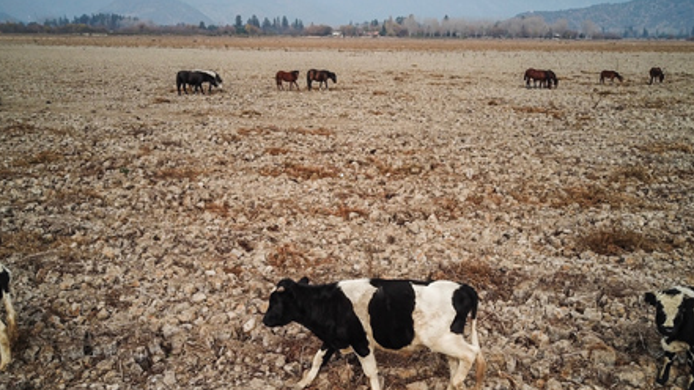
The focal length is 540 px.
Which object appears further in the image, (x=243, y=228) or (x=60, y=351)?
(x=243, y=228)

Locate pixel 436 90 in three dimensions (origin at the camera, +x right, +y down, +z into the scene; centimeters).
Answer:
(521, -610, 3122)

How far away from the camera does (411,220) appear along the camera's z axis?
1057 centimetres

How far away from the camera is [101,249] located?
9134mm

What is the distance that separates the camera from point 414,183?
13.0 metres

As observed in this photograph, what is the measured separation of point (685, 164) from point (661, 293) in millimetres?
10720

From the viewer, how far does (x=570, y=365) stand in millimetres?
6192

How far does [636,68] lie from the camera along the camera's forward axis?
51210 mm

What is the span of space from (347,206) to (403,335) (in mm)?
5837

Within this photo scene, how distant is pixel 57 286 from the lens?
25.8 feet

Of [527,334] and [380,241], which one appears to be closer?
[527,334]

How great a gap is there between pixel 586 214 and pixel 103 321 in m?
8.97

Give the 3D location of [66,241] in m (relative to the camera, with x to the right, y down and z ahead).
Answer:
(-4.90, 0.81, 9.43)

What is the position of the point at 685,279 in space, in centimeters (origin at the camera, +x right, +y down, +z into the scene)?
(512, 127, 818)

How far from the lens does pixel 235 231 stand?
9.97 metres

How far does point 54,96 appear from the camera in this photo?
1080 inches

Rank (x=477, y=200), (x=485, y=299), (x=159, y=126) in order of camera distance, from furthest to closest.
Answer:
(x=159, y=126) > (x=477, y=200) > (x=485, y=299)

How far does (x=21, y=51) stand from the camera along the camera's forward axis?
72.1m

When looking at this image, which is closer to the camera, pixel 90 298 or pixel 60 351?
pixel 60 351

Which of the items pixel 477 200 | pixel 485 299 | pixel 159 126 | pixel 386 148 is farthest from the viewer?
pixel 159 126

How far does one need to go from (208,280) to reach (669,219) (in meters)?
8.78

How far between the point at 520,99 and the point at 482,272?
2136 centimetres

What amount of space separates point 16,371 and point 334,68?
46.0 meters
